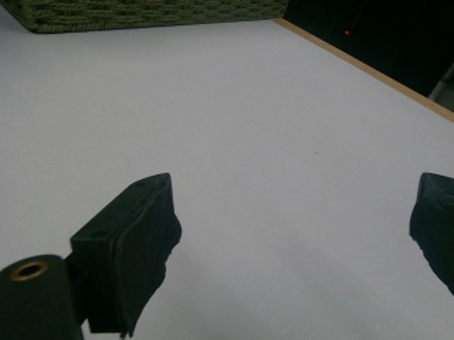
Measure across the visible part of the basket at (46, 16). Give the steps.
True span: about 35.1 cm
Edge pixels: (14, 17), (274, 17)
Span in pixels = 274 - 14 = 260 px
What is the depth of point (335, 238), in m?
0.197
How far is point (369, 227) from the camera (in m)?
0.213
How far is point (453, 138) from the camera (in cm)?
35.6
